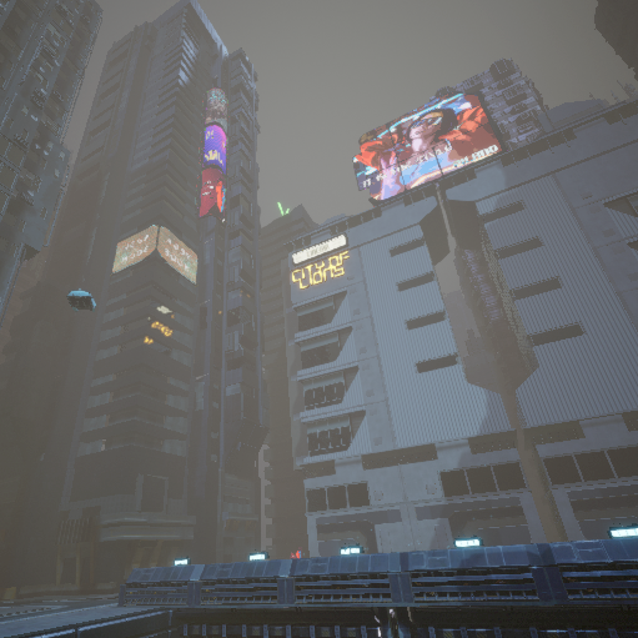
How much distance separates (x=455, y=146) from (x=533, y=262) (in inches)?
917

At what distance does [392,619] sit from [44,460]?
1569 inches

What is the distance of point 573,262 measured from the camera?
47489 millimetres

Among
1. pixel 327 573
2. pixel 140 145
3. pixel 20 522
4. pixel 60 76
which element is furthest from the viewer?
pixel 140 145

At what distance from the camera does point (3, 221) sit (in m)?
35.4

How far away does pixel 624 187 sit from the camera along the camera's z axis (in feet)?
161

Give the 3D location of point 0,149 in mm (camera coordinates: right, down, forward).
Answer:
(-29903, -15888, 35864)

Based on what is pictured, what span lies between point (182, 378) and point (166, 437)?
331 inches

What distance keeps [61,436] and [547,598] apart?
46893 millimetres

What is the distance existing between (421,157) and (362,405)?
39.3 metres

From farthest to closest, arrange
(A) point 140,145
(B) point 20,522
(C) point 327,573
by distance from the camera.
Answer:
(A) point 140,145
(B) point 20,522
(C) point 327,573

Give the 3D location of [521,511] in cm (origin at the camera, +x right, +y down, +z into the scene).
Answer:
(1915, 1843, 3908)

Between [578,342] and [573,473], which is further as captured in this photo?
[578,342]

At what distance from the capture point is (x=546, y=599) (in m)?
16.2

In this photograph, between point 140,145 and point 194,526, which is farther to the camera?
point 140,145

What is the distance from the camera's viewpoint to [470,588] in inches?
679

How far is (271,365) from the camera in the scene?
77.2 m

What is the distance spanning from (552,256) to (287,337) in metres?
36.6

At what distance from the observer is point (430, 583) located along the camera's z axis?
1805 centimetres

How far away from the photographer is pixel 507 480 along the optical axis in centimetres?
4082

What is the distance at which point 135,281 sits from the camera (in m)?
53.0

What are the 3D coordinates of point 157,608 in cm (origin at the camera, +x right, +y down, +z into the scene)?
(-925, 1659, 2163)

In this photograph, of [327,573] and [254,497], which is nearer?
[327,573]
